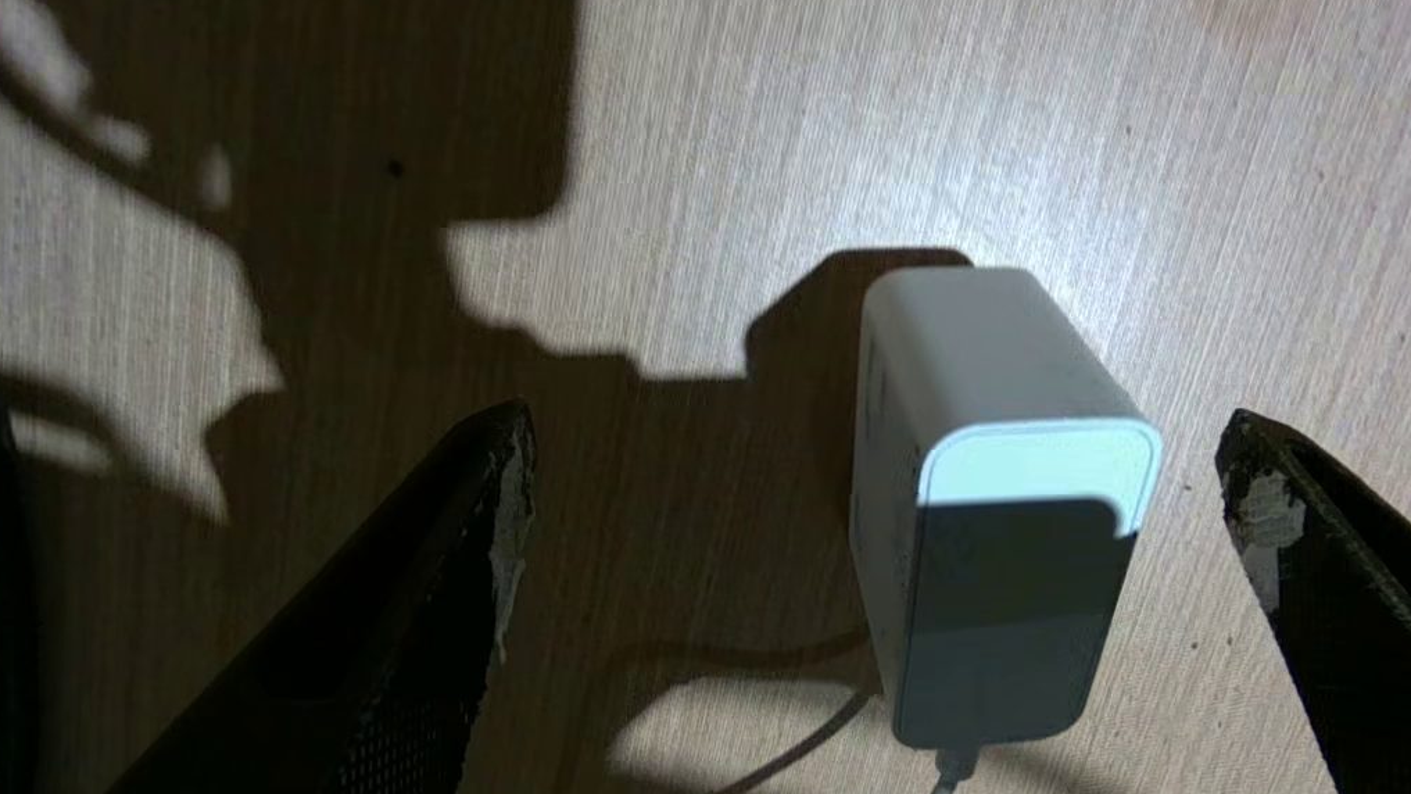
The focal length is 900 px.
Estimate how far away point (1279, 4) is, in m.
0.138
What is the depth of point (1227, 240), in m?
0.149
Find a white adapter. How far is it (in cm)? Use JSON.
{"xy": [1007, 444], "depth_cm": 9.7}
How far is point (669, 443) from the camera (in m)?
0.150
